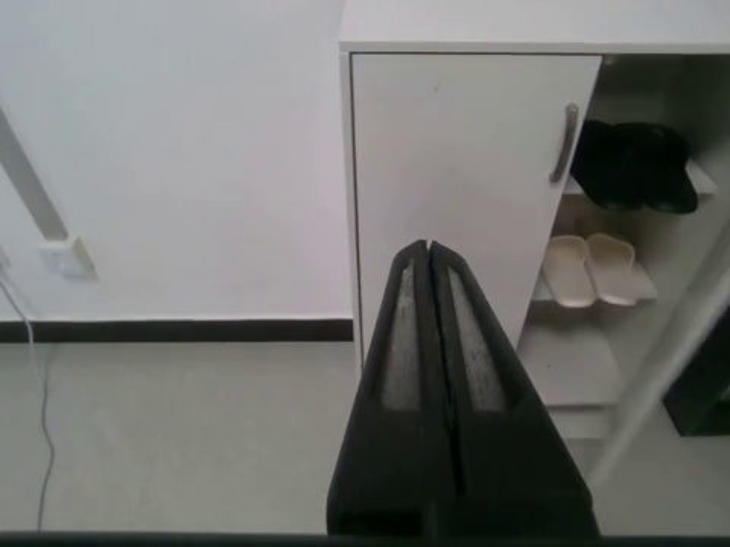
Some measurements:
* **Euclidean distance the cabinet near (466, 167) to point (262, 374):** 72 cm
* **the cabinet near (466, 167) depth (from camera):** 53 cm
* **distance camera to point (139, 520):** 88 cm
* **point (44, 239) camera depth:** 93 cm
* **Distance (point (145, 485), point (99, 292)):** 40 cm
